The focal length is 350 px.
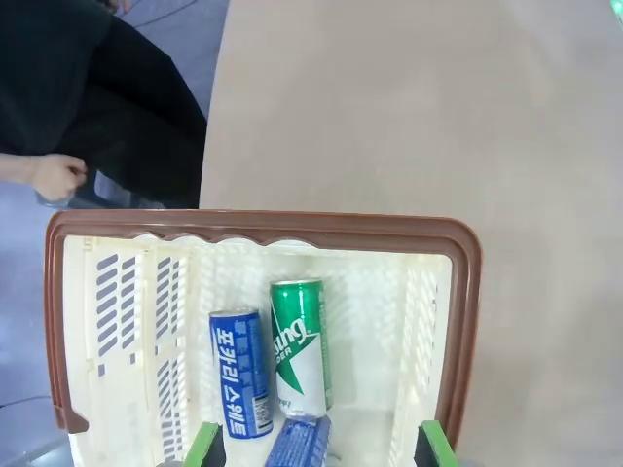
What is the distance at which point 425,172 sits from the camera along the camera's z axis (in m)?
0.33

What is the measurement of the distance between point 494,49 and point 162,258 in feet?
1.26

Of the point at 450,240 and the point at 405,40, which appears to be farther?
the point at 405,40

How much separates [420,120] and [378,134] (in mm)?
44

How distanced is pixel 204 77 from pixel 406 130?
115.1 centimetres

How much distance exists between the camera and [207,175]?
1.222 feet

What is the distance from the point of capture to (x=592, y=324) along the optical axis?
0.32m

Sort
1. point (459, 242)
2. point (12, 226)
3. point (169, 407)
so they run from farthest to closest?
point (12, 226)
point (169, 407)
point (459, 242)

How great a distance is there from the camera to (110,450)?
220 mm

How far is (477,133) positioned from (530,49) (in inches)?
4.66

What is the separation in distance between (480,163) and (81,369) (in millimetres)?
385

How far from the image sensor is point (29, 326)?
5.185ft

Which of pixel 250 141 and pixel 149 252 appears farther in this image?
pixel 250 141

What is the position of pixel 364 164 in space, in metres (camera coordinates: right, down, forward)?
(0.053, -0.073, 0.337)

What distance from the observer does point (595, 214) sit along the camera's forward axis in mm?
295

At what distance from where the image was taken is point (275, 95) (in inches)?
13.48

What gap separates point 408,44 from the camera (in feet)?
1.00

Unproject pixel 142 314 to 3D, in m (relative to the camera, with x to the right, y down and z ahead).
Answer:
(-0.142, 0.064, 0.272)

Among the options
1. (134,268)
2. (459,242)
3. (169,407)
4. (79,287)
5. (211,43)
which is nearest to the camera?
(459,242)

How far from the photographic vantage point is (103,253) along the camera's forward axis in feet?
0.75

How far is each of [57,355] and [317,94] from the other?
1.051ft

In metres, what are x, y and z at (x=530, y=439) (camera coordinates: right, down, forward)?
(0.298, 0.270, 0.357)
